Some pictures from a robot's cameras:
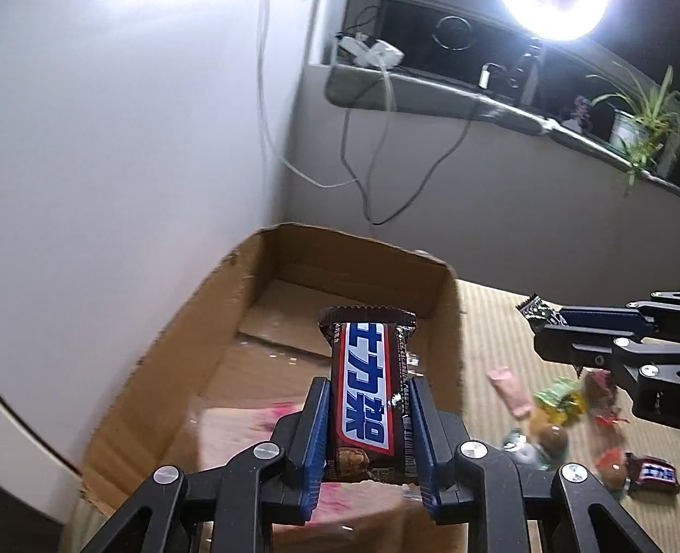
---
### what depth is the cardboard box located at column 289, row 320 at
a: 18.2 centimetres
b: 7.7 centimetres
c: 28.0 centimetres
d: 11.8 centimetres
c: 28.0 centimetres

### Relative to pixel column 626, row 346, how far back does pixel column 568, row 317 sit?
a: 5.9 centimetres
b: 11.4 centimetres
a: 5.9 centimetres

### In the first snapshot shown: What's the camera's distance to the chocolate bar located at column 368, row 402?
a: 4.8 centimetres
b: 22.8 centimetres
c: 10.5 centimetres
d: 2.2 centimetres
c: 10.5 centimetres

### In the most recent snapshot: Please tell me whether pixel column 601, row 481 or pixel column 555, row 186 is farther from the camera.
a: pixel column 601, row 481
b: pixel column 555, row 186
b: pixel column 555, row 186

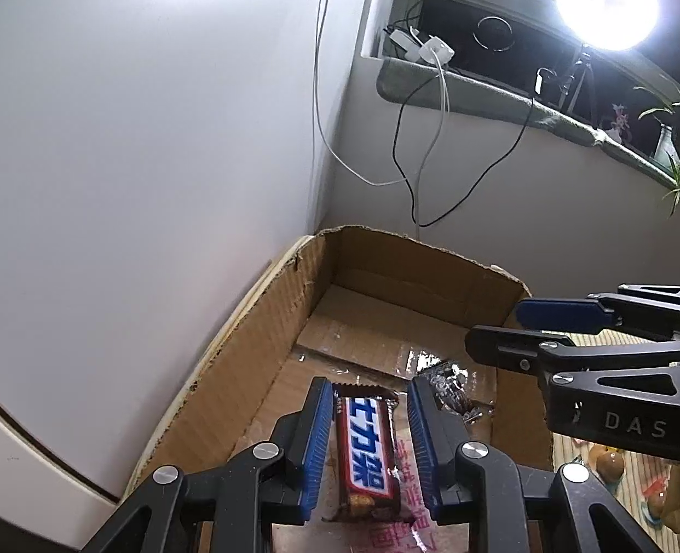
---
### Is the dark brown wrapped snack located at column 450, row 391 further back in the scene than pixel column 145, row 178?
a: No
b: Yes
b: Yes

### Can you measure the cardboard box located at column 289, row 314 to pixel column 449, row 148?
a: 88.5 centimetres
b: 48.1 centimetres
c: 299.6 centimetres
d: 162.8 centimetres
b: 48.1 centimetres

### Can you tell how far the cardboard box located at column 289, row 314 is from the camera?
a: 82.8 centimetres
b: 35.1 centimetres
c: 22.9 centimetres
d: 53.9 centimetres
c: 22.9 centimetres

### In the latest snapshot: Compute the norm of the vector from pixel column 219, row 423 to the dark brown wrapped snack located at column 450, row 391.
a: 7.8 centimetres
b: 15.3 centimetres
b: 15.3 centimetres

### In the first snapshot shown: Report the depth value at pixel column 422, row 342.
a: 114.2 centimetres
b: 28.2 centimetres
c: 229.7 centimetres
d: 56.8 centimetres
b: 28.2 centimetres

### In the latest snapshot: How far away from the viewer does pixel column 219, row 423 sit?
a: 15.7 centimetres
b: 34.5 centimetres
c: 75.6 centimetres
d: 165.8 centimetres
a: 15.7 centimetres

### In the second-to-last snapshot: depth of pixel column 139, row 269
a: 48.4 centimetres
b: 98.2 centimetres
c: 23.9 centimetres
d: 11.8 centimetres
c: 23.9 centimetres

